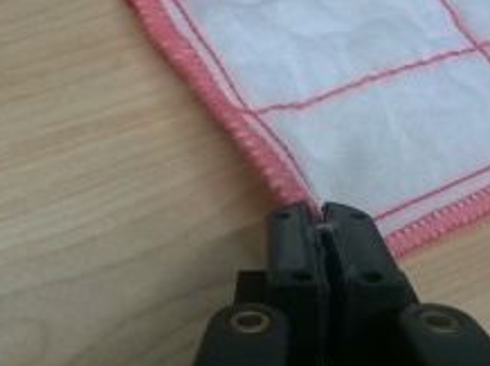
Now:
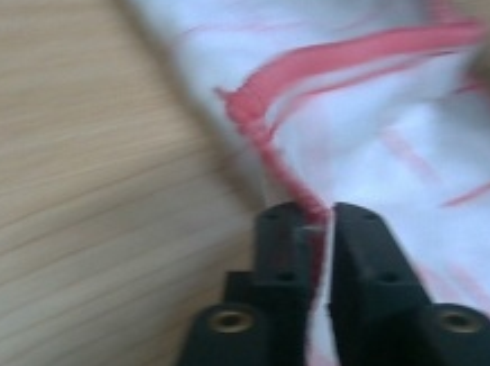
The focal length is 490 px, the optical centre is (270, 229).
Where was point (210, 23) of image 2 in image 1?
out of view
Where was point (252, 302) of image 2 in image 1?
on the gripper
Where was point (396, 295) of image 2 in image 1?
on the gripper
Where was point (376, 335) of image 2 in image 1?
on the gripper
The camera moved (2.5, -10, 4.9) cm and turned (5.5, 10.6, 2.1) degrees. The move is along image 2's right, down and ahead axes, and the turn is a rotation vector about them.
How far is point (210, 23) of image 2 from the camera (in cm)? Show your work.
Match in image 1: out of view, so can't triangulate
Depth by eye ≈ 18.4 cm
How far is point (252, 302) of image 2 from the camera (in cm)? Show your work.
Match in image 1: it moves with the camera, so can't triangulate
Depth by eye ≈ 8.0 cm
